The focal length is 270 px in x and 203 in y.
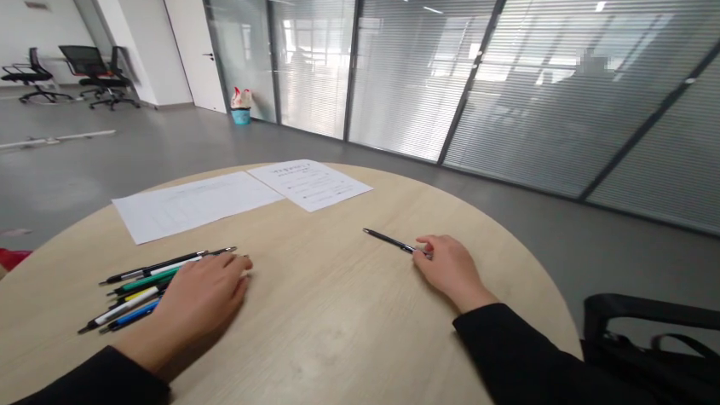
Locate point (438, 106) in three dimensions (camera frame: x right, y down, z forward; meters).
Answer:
(1.320, -2.183, 4.585)

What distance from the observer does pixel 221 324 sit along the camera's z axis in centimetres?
33.0

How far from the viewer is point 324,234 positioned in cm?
53.3

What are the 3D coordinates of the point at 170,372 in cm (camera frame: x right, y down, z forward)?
(-19.6, 23.1, 28.4)

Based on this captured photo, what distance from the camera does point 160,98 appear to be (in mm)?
4525

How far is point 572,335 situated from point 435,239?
228 mm

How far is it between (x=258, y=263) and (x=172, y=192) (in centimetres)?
33.9

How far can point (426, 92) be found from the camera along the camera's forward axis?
5.240 m

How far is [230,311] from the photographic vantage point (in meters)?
0.340

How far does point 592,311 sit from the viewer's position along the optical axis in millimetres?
658

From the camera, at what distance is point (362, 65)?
260.0 centimetres

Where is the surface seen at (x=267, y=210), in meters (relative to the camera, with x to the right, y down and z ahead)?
(-0.204, 0.022, 0.590)

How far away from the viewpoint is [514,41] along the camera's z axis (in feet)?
22.123

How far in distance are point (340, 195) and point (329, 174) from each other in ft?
0.425

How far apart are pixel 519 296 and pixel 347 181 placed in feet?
1.587

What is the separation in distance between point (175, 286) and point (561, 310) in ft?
1.747

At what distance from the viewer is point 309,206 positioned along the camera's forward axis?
61.4cm
